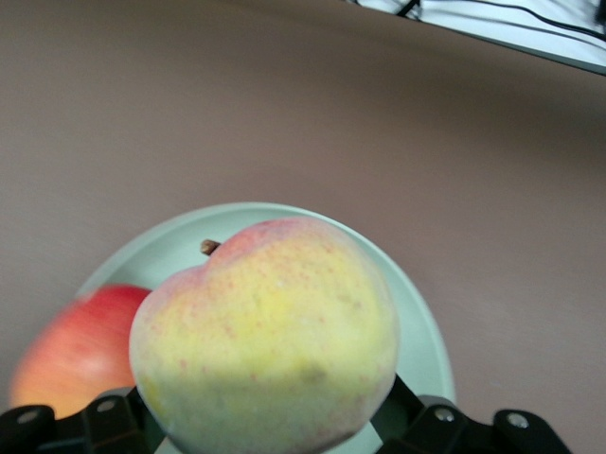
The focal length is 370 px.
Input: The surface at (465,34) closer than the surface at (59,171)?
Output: no
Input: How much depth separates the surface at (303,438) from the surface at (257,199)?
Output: About 16.5 cm.
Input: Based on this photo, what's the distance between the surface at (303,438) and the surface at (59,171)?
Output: My estimate is 24.3 cm.
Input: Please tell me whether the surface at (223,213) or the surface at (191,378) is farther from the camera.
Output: The surface at (223,213) is further.
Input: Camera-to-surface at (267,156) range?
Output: The depth is 27.3 cm.
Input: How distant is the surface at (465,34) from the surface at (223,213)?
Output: 29.3 cm
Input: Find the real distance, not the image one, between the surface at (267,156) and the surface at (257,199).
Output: The distance is about 3.5 cm.
